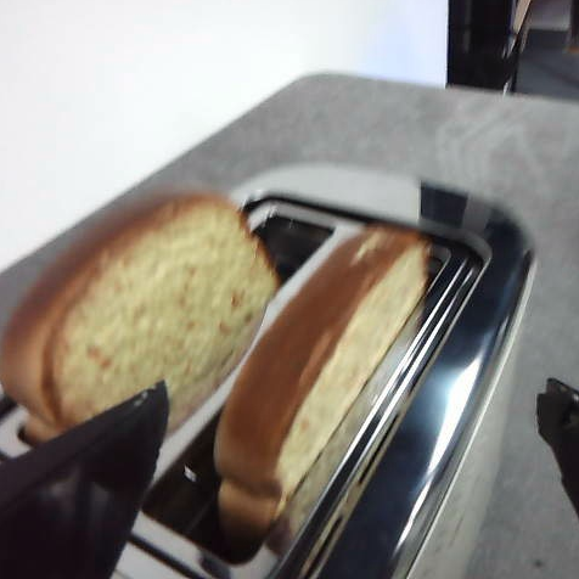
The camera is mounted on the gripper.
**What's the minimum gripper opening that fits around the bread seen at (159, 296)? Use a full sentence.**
The width of the bread seen at (159, 296) is 65mm.

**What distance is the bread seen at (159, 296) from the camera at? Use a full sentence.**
The bread seen at (159, 296) sits 191mm from the camera.

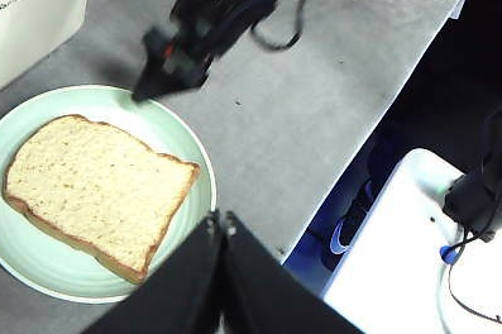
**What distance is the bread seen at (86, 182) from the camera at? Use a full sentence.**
The bread seen at (86, 182) sits 490mm from the camera.

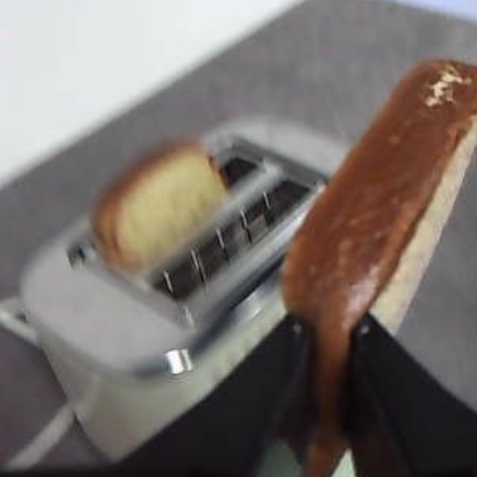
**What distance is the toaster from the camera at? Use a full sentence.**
The toaster sits 431mm from the camera.

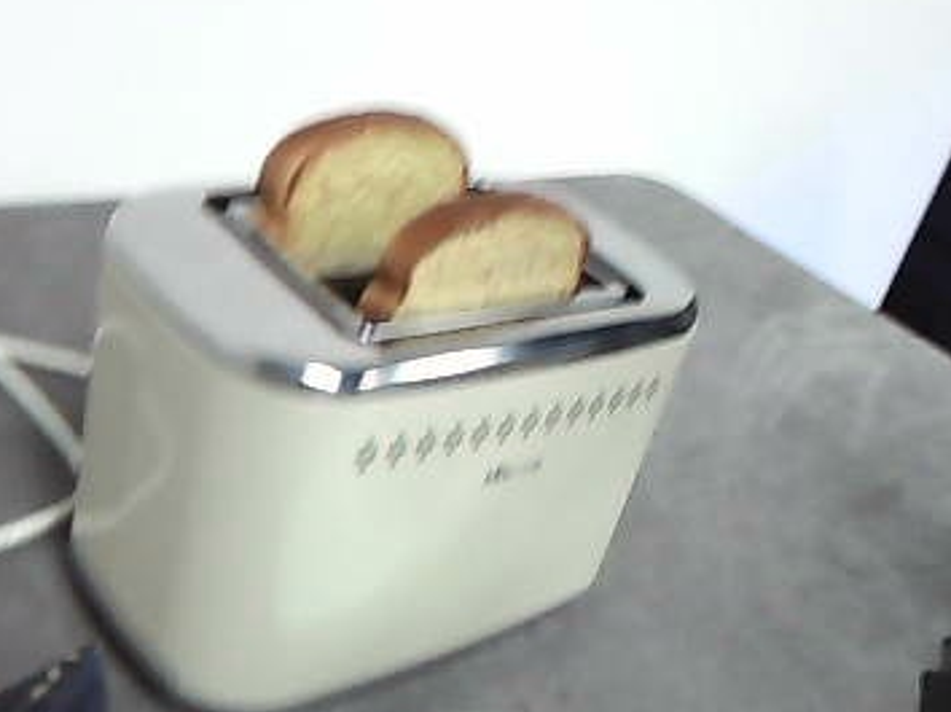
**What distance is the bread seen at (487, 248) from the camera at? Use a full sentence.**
The bread seen at (487, 248) sits 463mm from the camera.

